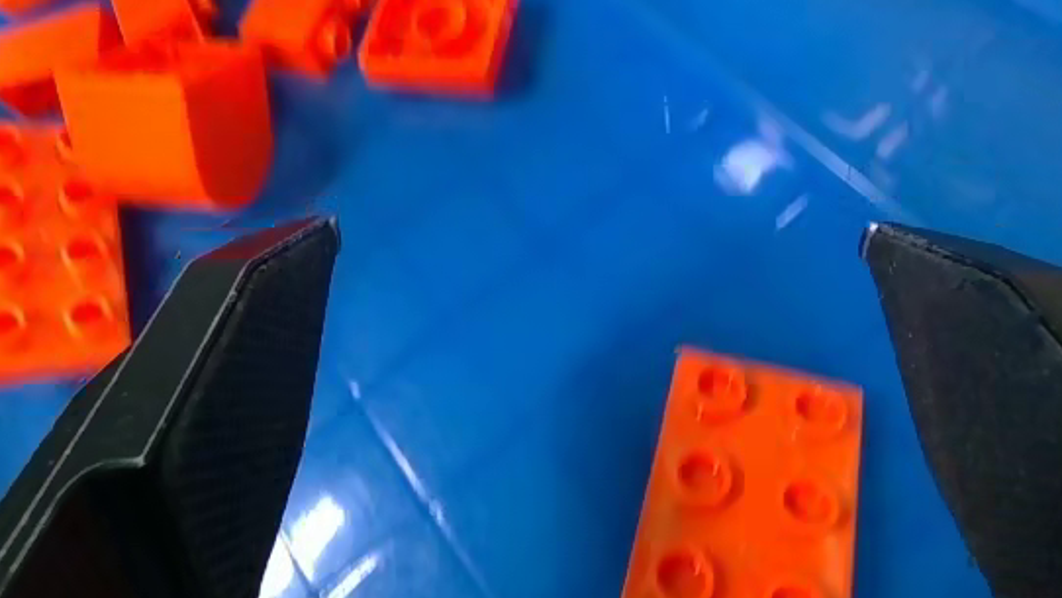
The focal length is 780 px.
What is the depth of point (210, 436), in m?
0.064
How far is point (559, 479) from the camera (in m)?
0.138
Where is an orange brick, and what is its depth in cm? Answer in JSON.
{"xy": [739, 569], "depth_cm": 11.4}
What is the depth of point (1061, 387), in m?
0.066
